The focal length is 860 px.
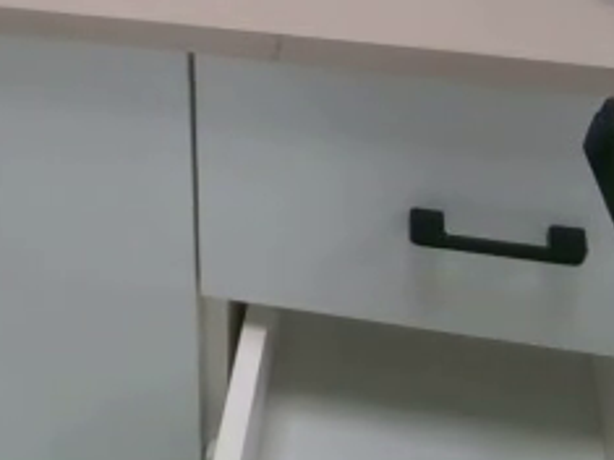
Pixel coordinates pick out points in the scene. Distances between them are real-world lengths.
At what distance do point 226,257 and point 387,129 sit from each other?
6.02 inches

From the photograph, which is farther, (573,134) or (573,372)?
(573,372)

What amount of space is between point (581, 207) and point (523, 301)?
0.086 m

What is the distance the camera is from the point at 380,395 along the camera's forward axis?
2.509 ft

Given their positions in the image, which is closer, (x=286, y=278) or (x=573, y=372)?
(x=286, y=278)

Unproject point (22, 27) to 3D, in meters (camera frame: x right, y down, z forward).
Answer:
(-0.155, -0.110, 0.447)

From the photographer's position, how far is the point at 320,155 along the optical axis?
1.681 ft

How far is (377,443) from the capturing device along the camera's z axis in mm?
737

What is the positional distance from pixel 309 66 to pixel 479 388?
42.6 cm

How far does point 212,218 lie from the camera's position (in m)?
0.556

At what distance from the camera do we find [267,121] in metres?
0.498

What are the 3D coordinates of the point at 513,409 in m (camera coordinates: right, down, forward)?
(0.173, 0.153, 0.769)

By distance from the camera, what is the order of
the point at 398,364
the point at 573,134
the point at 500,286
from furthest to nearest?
the point at 398,364, the point at 500,286, the point at 573,134

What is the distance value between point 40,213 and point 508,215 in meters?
0.303

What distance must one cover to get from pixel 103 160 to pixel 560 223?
28.1cm

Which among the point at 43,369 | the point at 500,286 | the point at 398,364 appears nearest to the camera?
the point at 500,286

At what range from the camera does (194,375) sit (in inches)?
26.66

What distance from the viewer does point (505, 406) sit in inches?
30.25

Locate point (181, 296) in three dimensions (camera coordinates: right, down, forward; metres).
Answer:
(-0.092, 0.048, 0.614)

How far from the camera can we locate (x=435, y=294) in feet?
1.916

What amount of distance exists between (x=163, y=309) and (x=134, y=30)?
0.246 metres

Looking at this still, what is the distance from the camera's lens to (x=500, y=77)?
1.454 ft

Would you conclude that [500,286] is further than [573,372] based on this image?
No
